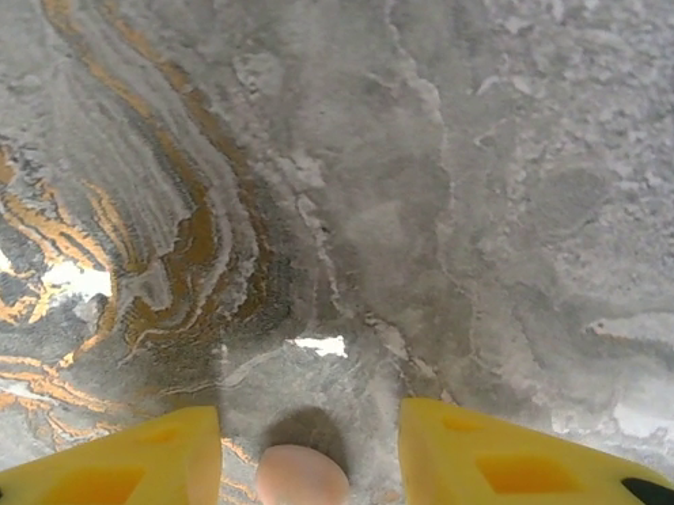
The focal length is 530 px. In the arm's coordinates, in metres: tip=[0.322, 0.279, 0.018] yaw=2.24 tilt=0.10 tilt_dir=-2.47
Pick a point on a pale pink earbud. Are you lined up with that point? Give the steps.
Pale pink earbud: at (303, 489)
Where the gripper would land: (309, 415)
Gap right in the picture ≈ -0.002 m
Gap up in the picture ≈ -0.010 m
Picture right, in the arm's axes = (cos(yaw), sin(yaw)) = (cos(2.24), sin(2.24)) = (-0.620, 0.784)
Picture up, in the arm's axes = (-sin(yaw), cos(yaw)) = (-0.784, -0.620)
Move = gap right × picture right + gap up × picture up = -0.002 × (-0.620, 0.784) + (-0.010) × (-0.784, -0.620) = (0.009, 0.005) m
Goal = tip + move = (0.322, 0.279) + (0.009, 0.005) = (0.331, 0.284) m
Distance to move = √(0.009² + 0.005²) = 0.010 m
Lined up (within 0.02 m)? 0.010 < 0.02, so yes
